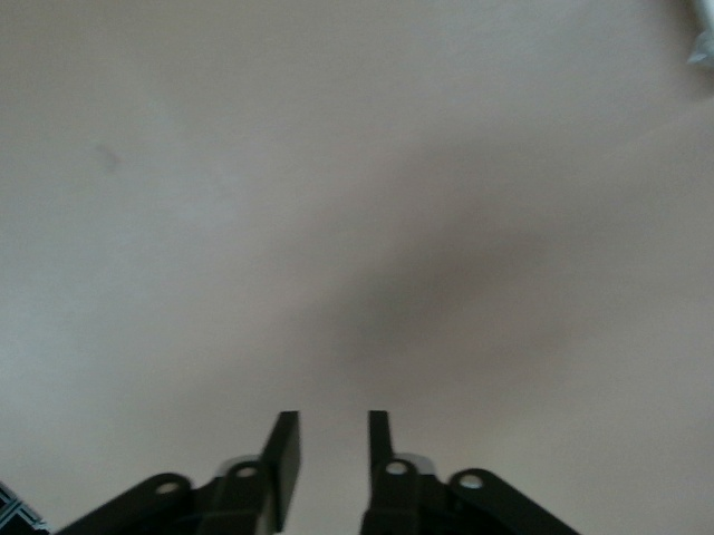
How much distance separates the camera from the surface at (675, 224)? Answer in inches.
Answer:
Close to 13.3 in.
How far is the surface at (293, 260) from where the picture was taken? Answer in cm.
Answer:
I'd say 43.7 cm.
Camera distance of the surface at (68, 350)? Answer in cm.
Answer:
Roughly 58.3 cm.
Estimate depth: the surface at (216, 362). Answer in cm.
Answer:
About 52.4 cm from the camera.
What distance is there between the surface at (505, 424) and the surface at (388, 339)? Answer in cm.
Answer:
I get 15.6 cm.
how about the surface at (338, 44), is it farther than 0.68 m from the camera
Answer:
no
